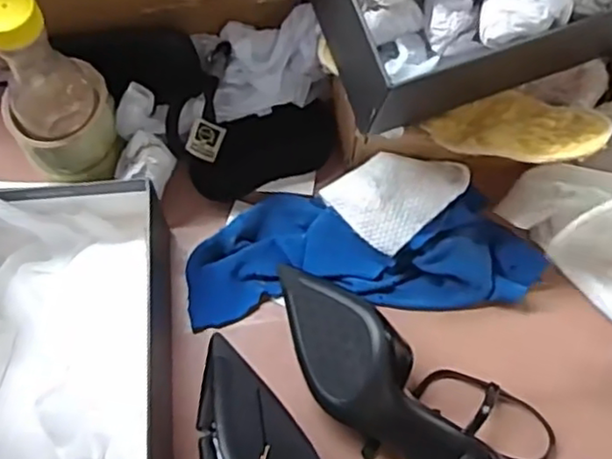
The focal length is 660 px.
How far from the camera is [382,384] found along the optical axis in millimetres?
467

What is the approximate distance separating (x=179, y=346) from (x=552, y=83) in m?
0.351

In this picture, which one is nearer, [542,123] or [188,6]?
[542,123]

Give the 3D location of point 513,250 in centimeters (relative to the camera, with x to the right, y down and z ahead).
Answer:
(16.8, 1.9, 55.8)

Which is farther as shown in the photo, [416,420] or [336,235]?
[336,235]

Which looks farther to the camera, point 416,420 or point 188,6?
point 188,6

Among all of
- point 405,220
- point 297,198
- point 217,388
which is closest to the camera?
point 217,388

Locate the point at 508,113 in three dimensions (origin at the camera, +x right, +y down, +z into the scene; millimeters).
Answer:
(144, -83, 498)

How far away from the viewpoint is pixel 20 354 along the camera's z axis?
1.665ft

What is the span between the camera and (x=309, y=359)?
0.484 m

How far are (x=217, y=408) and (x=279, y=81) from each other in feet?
0.889

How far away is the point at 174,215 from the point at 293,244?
0.109 meters

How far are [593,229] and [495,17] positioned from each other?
0.138 metres

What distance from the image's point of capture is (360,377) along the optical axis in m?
0.463

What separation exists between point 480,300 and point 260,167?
0.711 feet

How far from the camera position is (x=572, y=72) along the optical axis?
51.8cm

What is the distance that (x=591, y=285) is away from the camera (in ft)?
1.816

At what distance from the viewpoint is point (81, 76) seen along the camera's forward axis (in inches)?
19.79

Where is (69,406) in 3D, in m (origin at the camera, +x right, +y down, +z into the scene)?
(-0.172, 0.129, 0.461)

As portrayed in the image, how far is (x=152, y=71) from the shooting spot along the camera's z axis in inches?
21.21

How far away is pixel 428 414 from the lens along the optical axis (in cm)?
47.4

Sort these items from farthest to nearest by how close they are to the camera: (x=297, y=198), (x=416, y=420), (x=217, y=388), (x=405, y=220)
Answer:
(x=297, y=198) → (x=405, y=220) → (x=416, y=420) → (x=217, y=388)

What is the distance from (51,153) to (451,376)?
1.198ft
